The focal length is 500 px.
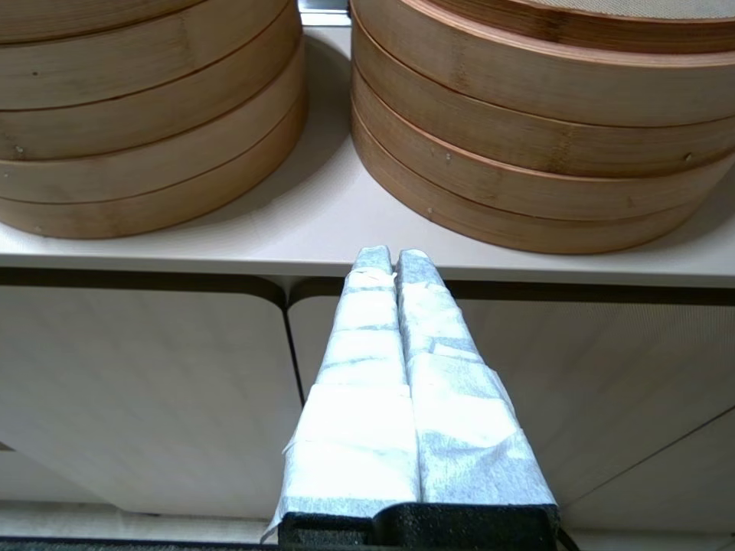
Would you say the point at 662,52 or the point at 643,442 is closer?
the point at 662,52

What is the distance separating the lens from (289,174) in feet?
1.21

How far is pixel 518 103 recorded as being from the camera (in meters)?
0.25

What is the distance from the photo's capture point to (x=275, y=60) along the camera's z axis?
31.4 centimetres

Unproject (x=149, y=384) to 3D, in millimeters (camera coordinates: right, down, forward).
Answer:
(-226, 113, 503)

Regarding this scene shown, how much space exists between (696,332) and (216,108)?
0.38 metres

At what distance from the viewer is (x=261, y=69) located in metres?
0.30

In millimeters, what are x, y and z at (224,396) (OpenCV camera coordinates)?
(-153, 129, 522)

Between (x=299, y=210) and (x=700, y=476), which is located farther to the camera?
(x=700, y=476)

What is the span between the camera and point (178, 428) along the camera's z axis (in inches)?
24.72

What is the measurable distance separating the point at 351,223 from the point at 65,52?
0.614 ft

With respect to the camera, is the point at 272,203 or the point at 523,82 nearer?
the point at 523,82

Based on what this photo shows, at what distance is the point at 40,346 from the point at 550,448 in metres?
0.60

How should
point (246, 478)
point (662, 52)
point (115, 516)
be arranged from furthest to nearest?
point (115, 516), point (246, 478), point (662, 52)

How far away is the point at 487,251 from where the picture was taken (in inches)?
13.00

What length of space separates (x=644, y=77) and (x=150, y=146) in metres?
0.25

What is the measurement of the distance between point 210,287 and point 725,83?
315 mm

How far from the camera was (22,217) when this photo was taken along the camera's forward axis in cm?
31.5

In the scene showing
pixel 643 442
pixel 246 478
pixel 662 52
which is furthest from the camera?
pixel 246 478

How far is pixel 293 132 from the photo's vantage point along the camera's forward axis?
1.226ft

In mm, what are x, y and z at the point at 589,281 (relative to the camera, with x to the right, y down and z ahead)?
(145, 4, 330)

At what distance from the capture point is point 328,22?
490mm

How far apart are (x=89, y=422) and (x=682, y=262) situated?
0.67 m
